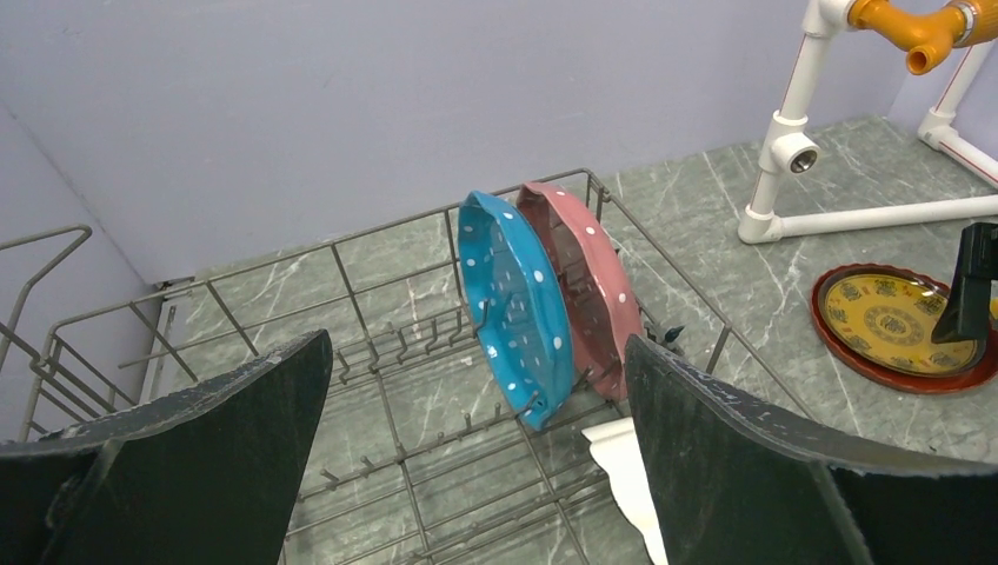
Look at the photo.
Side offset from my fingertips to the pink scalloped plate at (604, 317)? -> 0.079 m right
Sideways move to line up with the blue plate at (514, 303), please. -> 0.019 m right
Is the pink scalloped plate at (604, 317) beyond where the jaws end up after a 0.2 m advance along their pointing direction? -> no
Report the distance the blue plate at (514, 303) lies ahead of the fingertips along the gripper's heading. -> 0.174 m
